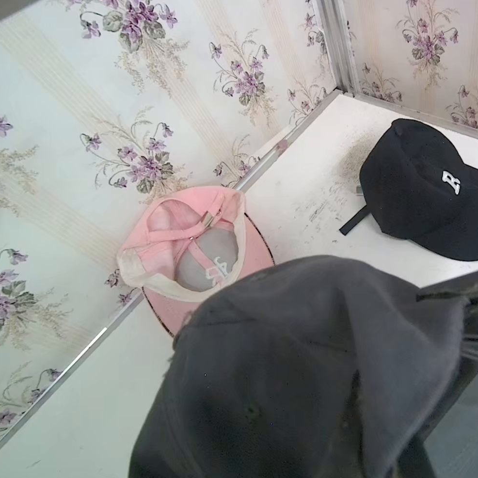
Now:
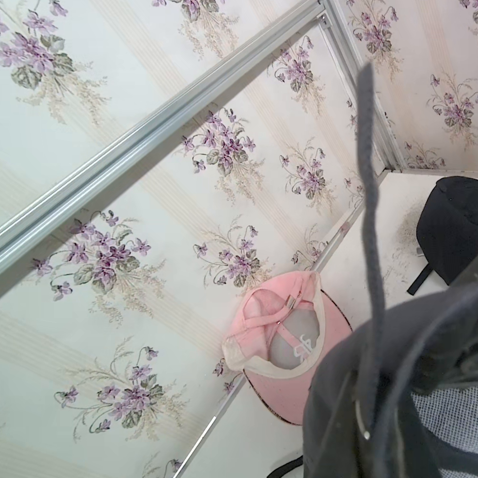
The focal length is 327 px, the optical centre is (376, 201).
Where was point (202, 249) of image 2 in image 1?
[94, 142]
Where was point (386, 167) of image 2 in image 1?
[337, 86]
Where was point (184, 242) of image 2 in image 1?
[66, 128]
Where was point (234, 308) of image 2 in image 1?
[135, 216]
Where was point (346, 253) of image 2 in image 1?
[278, 175]
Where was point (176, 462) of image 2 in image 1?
[54, 371]
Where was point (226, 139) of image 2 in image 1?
[134, 1]
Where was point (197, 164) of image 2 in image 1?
[87, 25]
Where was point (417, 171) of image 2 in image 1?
[370, 99]
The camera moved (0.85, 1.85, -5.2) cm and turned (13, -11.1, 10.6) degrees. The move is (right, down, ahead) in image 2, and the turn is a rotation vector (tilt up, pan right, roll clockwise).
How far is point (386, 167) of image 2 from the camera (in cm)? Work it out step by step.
In image 1: (337, 86)
Lens distortion: small, but non-square pixels can throw off triangulation
Depth by eye: about 89.1 cm
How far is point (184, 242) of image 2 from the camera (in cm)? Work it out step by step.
In image 1: (66, 128)
Lens distortion: small
Corrected for the turn = (66, 128) rotated by (-13, 11.1, -10.6) degrees = (169, 252)
Parallax in x = 169 - 184 = -15 px
Pixels from centre = 169 - 376 = -207 px
Depth = (focal length * move right - pixels from centre * move ahead) / parallax = (327 * 0.85 - (-207) * (-5.2)) / (-15) = (277.95 - 1076.4) / (-15) = -798.45 / (-15) = 53.2 cm
